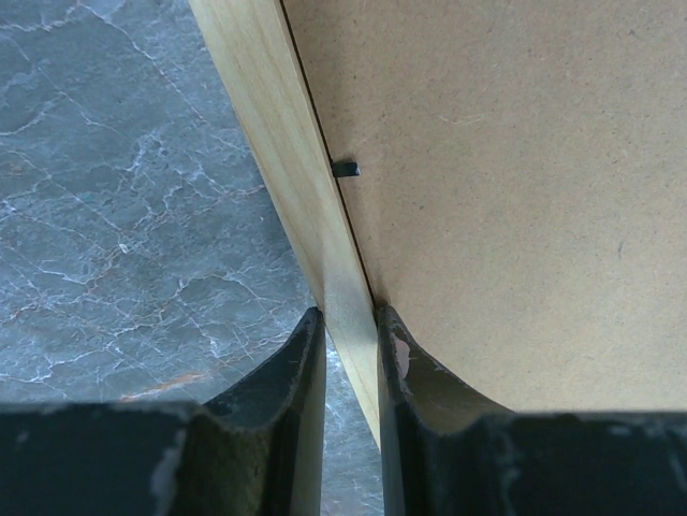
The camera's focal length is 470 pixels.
### Can you tell how far the spot at 557,260 is from the camera in centimetres?
13.9 centimeters

### Depth estimate for the spot at 587,304, please. I need it in centimetres.
15.2 centimeters

### please estimate depth for the spot at 144,430
I need it in centimetres.
3.3 centimeters

### How far away does the spot at 556,138 sit from the point where this was shot in centimetres?
11.4 centimeters

### What's the z-distance of the spot at 40,347 from the camera in centimetres?
16.8 centimeters

### Need depth of the spot at 54,115 from the camera. I need it in centimetres.
11.4 centimeters

### How much distance separates the camera from the spot at 395,128 in centimetres?
11.3 centimeters

### The spot at 556,138 to the spot at 54,115, how far in centimetres?
12.4 centimeters

